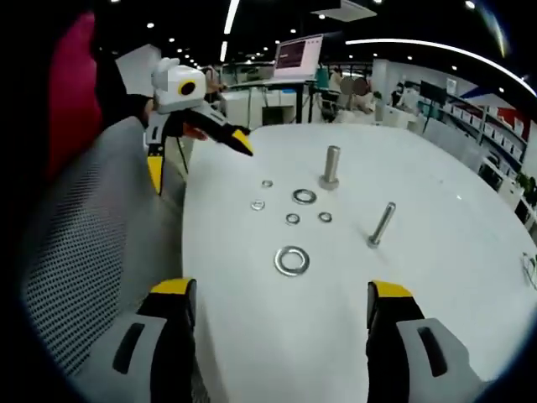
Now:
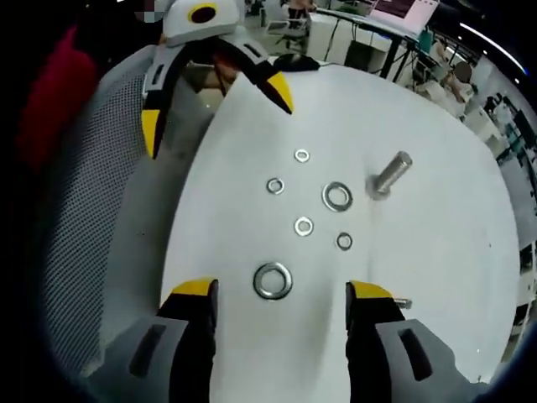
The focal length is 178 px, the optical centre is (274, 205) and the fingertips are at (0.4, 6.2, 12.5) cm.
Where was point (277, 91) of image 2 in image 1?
[240, 142]
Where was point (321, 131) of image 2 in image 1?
[273, 166]
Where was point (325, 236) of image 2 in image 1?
[310, 218]
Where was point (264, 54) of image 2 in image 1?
[224, 119]
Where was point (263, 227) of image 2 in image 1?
[263, 229]
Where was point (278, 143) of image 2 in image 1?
[247, 180]
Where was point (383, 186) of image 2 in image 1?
[331, 177]
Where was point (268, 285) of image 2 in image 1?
[289, 263]
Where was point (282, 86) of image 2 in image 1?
[242, 138]
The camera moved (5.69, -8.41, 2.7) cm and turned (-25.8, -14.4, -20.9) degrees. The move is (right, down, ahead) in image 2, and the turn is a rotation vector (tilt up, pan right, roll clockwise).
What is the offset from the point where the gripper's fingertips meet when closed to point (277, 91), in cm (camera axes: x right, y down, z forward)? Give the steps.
Same point in image 1: (240, 142)
Lens distortion: too large to triangulate
Estimated depth ~ 16.1 cm
Right of the camera ~ 0.3 cm
Down from the camera ~ -12.0 cm
Offset = (right, down, depth) - fingertips = (0.3, -12.0, 16.1) - (0.4, 6.2, 12.5) = (-0.1, -18.2, 3.6) cm
Is that point where the fingertips would close? no
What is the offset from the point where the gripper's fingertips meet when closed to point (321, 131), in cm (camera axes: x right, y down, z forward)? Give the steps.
Same point in image 1: (273, 166)
Lens distortion: too large to triangulate
Estimated depth ~ 23.2 cm
Right of the camera ~ 6.8 cm
Down from the camera ~ -10.6 cm
Offset = (right, down, depth) - fingertips = (6.8, -10.6, 23.2) - (0.4, 6.2, 12.5) = (6.4, -16.8, 10.7) cm
Is that point where the fingertips would close? no
